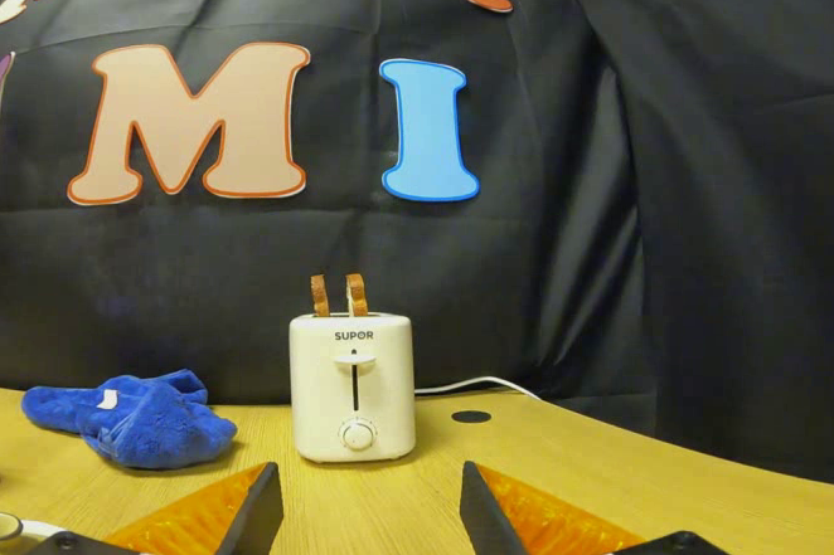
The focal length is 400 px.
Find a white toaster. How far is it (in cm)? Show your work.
Location: (349, 350)
Edges: (291, 389), (413, 385)
Span in the image = √((413 - 291)² + (389 - 385)²) = 122 px
True span ≈ 12.5 cm
Distance = focal length × true span / span in the image = 400 × 12.5 / 122 = 41.0 cm
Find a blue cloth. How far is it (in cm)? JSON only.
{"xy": [159, 428], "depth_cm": 34.3}
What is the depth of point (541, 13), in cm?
67.5
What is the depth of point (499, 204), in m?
0.66
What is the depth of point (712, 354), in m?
0.52
